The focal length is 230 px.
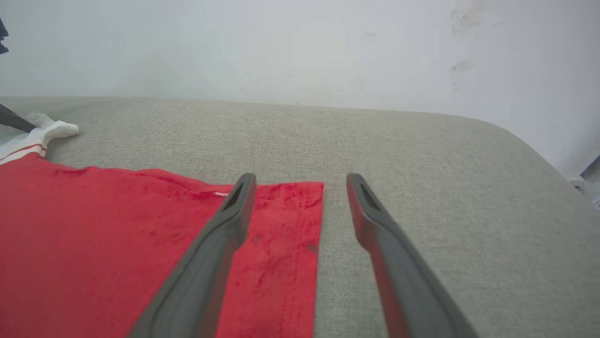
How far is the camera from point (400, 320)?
56 mm

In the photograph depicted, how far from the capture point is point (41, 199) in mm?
182

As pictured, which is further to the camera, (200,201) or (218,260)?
(200,201)

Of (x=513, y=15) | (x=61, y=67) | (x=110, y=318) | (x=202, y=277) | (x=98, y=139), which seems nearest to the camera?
(x=202, y=277)

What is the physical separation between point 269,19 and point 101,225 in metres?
0.440

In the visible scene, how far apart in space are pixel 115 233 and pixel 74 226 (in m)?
0.036

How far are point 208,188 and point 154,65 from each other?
1.566ft

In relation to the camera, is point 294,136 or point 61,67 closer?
point 294,136

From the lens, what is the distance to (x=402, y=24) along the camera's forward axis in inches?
16.93

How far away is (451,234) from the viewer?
6.84 inches

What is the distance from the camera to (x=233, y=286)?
138 mm

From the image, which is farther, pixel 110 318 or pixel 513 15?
pixel 513 15

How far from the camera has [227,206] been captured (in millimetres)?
88

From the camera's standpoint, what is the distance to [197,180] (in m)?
0.200

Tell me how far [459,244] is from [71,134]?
0.411m

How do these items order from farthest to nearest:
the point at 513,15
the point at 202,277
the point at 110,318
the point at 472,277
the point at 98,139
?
the point at 513,15, the point at 98,139, the point at 472,277, the point at 110,318, the point at 202,277

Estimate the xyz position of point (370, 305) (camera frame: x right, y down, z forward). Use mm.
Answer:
(43, 84, 135)

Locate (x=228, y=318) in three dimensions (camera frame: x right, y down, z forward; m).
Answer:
(-0.039, 0.085, 0.126)

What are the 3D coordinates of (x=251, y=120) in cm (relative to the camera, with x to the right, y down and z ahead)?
(-6.2, -6.0, 30.1)

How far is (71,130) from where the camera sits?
0.849 feet

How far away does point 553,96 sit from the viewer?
1.585 feet

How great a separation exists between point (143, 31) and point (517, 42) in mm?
761

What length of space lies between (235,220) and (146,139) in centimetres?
23.5
